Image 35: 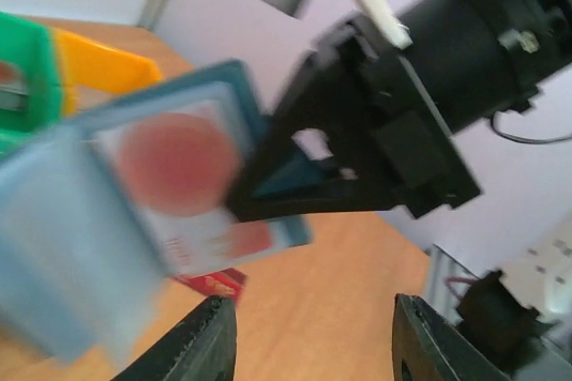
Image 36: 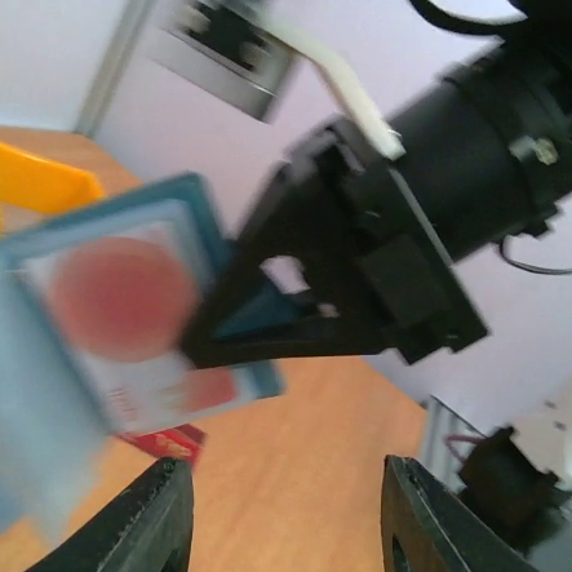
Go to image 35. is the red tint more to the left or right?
left
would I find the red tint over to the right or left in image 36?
left
